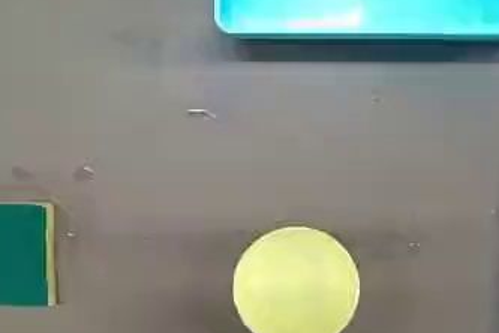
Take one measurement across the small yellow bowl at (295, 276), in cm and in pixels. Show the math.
Real size ≈ 11.7 cm
Edge pixels: (234, 288), (358, 288)
Apparent size = 358 − 234 = 124 px
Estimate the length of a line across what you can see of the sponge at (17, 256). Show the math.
Real size ≈ 10.7 cm
Edge pixels: (16, 202), (18, 304)
Apparent size = √((18 − 16)² + (304 − 202)²) = 102 px
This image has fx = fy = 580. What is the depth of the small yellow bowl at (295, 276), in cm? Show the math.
Distance = focal length × real size / apparent size = 580 × 11.7 / 124 = 54.7 cm
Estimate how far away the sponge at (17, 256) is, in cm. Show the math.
Distance = focal length × real size / apparent size = 580 × 10.7 / 102 = 60.8 cm
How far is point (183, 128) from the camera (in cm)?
56.8
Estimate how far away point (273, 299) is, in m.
0.553
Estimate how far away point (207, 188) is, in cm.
57.7
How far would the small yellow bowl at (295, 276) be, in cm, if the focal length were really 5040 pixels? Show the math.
Distance = focal length × real size / apparent size = 5040 × 11.7 / 124 = 475.5 cm
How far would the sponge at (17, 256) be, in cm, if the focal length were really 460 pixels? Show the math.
Distance = focal length × real size / apparent size = 460 × 10.7 / 102 = 48.3 cm
